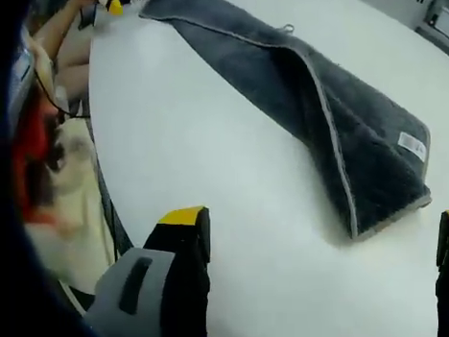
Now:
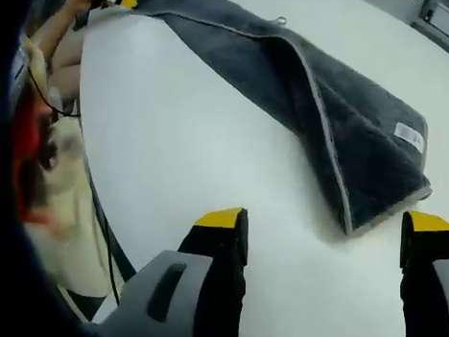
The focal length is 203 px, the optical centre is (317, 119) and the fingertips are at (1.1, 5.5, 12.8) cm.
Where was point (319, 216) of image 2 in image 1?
[328, 222]
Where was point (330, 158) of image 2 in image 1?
[338, 169]
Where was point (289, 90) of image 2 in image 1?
[298, 99]
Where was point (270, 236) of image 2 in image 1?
[278, 240]
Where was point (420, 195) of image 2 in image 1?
[421, 203]
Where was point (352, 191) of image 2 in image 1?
[359, 198]
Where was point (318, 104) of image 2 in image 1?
[326, 116]
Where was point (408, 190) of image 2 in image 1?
[409, 198]
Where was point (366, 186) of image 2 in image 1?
[372, 194]
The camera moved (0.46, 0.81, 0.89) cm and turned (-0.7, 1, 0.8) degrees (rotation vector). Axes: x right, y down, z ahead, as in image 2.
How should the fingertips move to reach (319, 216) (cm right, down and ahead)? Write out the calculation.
Match in image 1: (328, 222)
Lens distortion: too large to triangulate
Depth: about 16.2 cm
Right of the camera: about 0.2 cm
Down from the camera: about 8.4 cm
Offset = (right, down, depth) - fingertips = (0.2, 8.4, 16.2) - (1.1, 5.5, 12.8) = (-0.9, 2.9, 3.4) cm
Between the fingers? no
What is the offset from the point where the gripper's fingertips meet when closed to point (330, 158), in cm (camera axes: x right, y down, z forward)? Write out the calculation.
Match in image 1: (338, 169)
Lens distortion: small
With the camera's turn undone = (338, 169) rotated by (0.7, -1, -0.8) degrees = (335, 166)
Shift in y = 166 - 158 = 8 px, too small to triangulate
Depth: about 17.9 cm
Right of the camera = (x - centre x) * depth / focal length = (330 - 317) * 17.9 / 203 = 1.1 cm
Down from the camera = (y - centre y) * depth / focal length = (158 - 119) * 17.9 / 203 = 3.4 cm
Offset = (right, down, depth) - fingertips = (1.1, 3.4, 17.9) - (1.1, 5.5, 12.8) = (0.0, -2.1, 5.1) cm
Between the fingers? no
